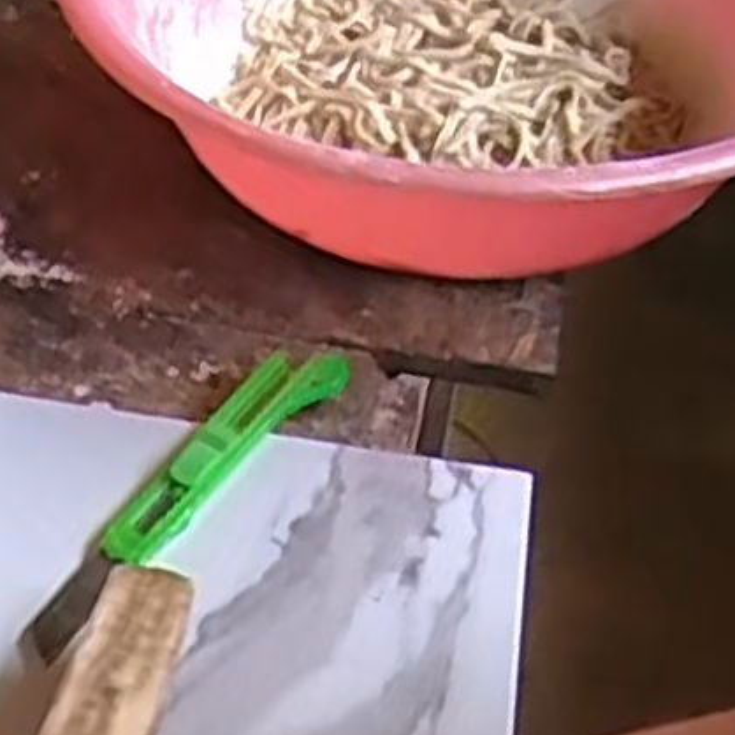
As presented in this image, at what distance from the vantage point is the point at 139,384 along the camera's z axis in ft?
1.941

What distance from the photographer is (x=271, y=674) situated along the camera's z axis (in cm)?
48.1

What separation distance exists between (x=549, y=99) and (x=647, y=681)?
0.816 metres

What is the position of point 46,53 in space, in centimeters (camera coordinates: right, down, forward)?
(-19.5, -19.0, 77.4)

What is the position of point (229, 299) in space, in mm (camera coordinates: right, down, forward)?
(-69, -34, 635)

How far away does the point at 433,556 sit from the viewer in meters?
0.524

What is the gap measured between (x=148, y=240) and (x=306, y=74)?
0.144 m

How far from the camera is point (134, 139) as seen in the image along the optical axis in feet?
2.307

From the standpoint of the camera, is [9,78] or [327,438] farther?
[9,78]

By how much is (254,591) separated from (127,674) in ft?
0.272

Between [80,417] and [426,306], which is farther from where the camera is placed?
[426,306]

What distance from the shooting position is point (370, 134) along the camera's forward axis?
0.688 meters

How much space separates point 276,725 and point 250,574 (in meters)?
0.068

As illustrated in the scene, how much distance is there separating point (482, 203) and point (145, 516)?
18.9 cm

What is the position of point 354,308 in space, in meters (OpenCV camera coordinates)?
(-0.007, -0.029, 0.635)

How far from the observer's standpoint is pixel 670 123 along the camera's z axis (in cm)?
73.1

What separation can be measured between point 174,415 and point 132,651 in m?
0.148

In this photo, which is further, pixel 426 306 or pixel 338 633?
pixel 426 306

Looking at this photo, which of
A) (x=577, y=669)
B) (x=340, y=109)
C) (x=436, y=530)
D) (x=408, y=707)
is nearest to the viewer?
(x=408, y=707)

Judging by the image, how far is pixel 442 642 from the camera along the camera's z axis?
0.500 metres

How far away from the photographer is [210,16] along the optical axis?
0.761 metres

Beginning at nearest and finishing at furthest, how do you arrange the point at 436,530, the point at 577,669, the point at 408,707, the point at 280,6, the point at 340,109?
1. the point at 408,707
2. the point at 436,530
3. the point at 340,109
4. the point at 280,6
5. the point at 577,669

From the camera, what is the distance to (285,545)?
523mm
